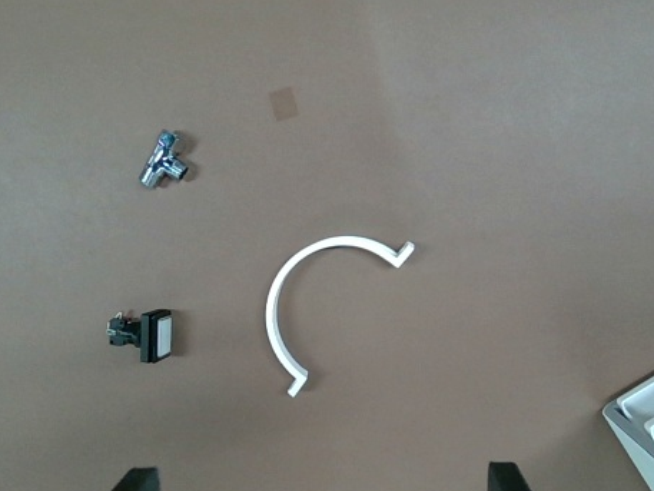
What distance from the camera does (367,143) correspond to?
562 millimetres

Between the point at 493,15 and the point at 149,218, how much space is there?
401 mm

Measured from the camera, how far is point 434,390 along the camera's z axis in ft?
1.892

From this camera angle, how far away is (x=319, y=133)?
22.23 inches

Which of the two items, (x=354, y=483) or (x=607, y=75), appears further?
(x=354, y=483)

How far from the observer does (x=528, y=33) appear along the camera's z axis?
21.36 inches

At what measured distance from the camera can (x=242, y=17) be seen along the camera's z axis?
22.07 inches

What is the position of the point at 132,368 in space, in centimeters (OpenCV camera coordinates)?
(-20.6, 13.1, 59.7)

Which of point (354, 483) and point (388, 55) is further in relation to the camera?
point (354, 483)

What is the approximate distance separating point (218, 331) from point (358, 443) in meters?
0.191

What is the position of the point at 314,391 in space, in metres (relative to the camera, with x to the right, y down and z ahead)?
(-0.013, 0.155, 0.585)

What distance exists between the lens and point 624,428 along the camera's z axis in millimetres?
516

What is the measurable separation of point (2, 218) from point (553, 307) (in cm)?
57.9

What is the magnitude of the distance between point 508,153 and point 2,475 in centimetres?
64.2

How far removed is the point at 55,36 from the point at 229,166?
0.215 metres

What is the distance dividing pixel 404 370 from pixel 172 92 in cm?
37.0

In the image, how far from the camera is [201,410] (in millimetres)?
595

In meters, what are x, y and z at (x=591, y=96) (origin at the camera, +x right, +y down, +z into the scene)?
(0.265, -0.149, 0.543)

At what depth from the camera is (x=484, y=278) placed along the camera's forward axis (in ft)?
1.851

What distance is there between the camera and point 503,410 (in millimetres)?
573
